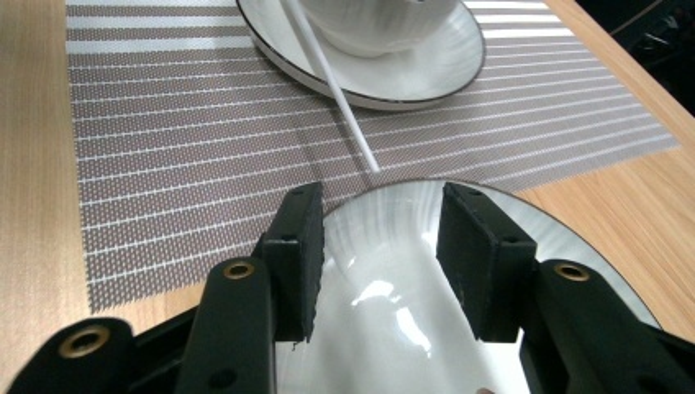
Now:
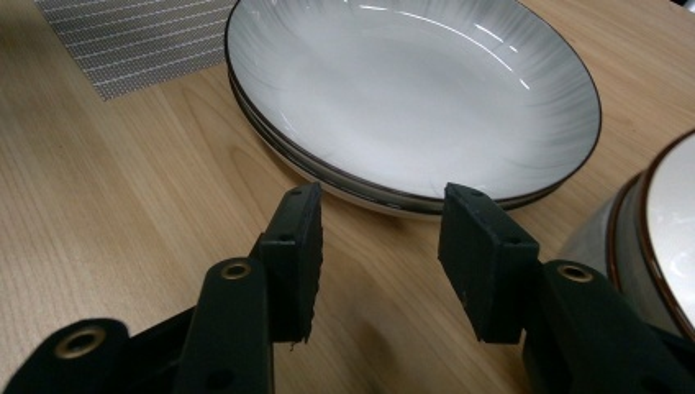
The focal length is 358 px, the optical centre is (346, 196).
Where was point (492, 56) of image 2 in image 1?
hidden
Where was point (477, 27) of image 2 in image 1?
hidden
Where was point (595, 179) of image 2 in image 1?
out of view
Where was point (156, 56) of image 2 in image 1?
[177, 241]
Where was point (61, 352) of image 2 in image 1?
on the gripper
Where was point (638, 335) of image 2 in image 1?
on the gripper
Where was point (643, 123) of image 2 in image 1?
out of view
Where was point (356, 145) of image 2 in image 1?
out of view
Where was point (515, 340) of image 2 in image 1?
on the gripper
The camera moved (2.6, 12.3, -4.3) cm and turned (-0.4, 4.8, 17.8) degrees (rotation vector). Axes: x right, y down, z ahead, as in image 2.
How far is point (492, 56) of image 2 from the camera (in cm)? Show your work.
Match in image 1: hidden, so can't triangulate
Estimated depth ~ 21.6 cm
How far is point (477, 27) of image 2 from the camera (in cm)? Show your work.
Match in image 1: hidden, so can't triangulate
Estimated depth ~ 22.1 cm
